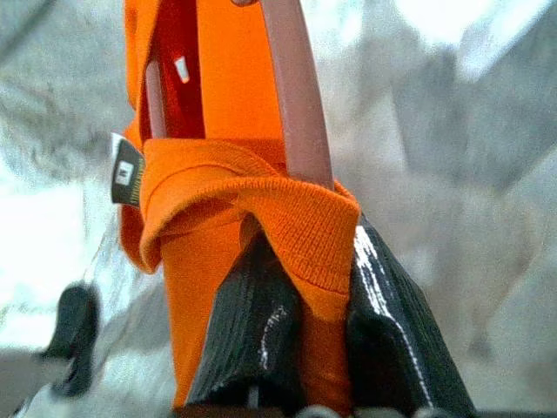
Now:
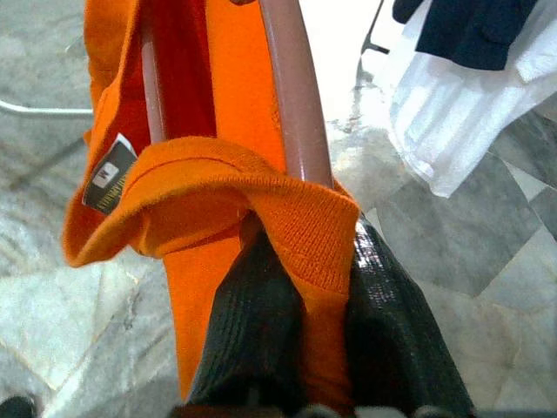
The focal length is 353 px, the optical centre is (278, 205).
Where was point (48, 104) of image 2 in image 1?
out of view
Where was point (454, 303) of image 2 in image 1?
[464, 206]
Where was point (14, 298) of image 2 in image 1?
[3, 223]
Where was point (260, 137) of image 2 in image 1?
moved
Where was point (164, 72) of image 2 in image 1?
moved
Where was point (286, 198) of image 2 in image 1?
moved
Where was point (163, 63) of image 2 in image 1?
moved
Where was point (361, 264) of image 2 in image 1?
on the gripper
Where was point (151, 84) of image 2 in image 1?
moved
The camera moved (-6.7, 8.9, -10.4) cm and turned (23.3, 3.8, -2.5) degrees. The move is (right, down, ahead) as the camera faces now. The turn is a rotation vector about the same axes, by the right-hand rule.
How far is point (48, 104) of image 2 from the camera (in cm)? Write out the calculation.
Match in image 1: out of view, so can't triangulate
Depth ≈ 94.7 cm
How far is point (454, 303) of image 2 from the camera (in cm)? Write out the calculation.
Match in image 1: (464, 206)
Lens distortion: small
Without the rotation = (464, 206) rotated by (-23.3, -3.8, 2.5) degrees = (447, 364)
Disparity in y = 364 − 303 = 61 px
Pixels from centre = 364 − 205 = 159 px
Depth = (focal length × move down − pixels from centre × move ahead) ÷ disparity = (353 × 8.9 − 159 × (-10.4)) ÷ 61 = (3141.7 − (-1653.6)) ÷ 61 = 4795.3 ÷ 61 = 78.6 cm
